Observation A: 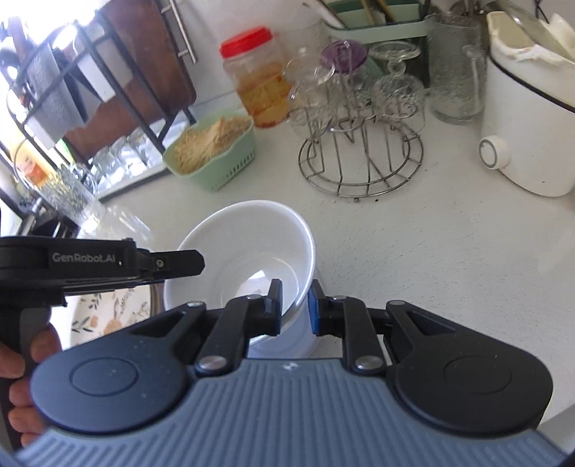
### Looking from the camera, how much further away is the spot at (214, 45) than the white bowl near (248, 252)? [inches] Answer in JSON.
{"value_in": 8.3}

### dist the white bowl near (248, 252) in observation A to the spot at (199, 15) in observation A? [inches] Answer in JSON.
{"value_in": 17.4}

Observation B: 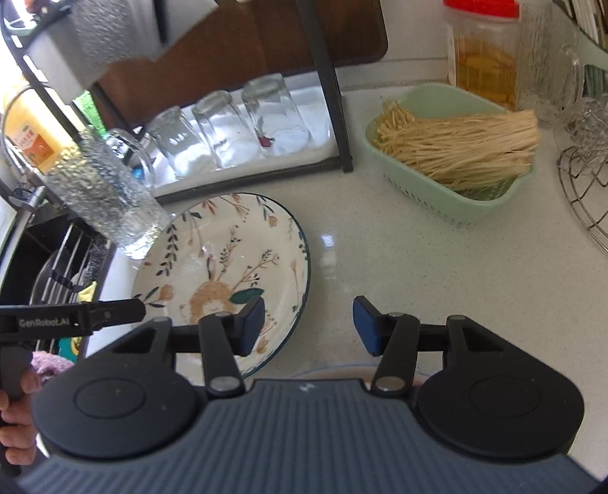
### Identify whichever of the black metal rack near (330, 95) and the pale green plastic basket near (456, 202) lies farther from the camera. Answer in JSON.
{"value": "black metal rack"}

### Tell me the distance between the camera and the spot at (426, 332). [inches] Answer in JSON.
{"value_in": 3.2}

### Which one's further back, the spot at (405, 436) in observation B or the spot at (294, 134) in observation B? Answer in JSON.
{"value": "spot at (294, 134) in observation B"}

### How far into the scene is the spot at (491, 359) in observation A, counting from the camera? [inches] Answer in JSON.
{"value_in": 1.8}

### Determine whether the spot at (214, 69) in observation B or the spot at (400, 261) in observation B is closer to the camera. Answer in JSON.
{"value": "spot at (400, 261) in observation B"}

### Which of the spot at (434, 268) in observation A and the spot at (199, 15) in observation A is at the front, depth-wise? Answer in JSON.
{"value": "spot at (434, 268) in observation A"}

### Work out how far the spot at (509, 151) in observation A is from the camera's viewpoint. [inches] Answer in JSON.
{"value_in": 8.5}

